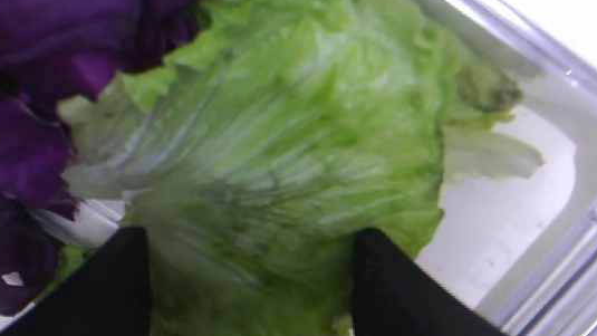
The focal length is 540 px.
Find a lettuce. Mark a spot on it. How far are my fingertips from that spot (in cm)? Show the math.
Where the fingertips would meet: at (252, 271), depth ≈ 11.9 cm
Lettuce: at (307, 147), depth ≈ 11.4 cm
Ahead = object depth - fingertip depth = 11.4 - 11.9 = -0.5 cm
Right of the fingertips ≈ 1.2 cm
Down from the fingertips ≈ -2.7 cm
Total distance = √(ahead² + right² + down²) = √((-0.5)² + 1.2² + (-2.7)²) = 3.0 cm
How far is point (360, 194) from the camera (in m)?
0.115
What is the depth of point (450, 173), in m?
0.126
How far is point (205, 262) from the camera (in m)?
0.120
